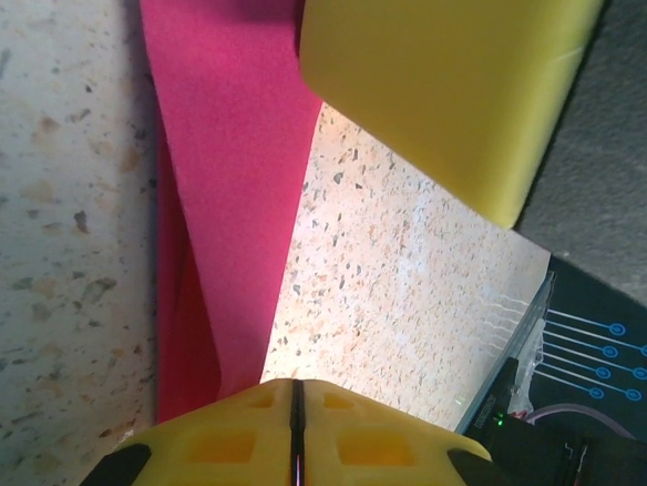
the paper at [239, 111] forward separation from fingertips along the approach axis (millimeters) ... 16
wrist frame vert delta from the tool axis to the paper at [239, 111] (millimeters; use signs: + is down) ... -58
the paper at [239, 111] side-to-side offset from the fingertips (millimeters; use signs: + is right) ... -12
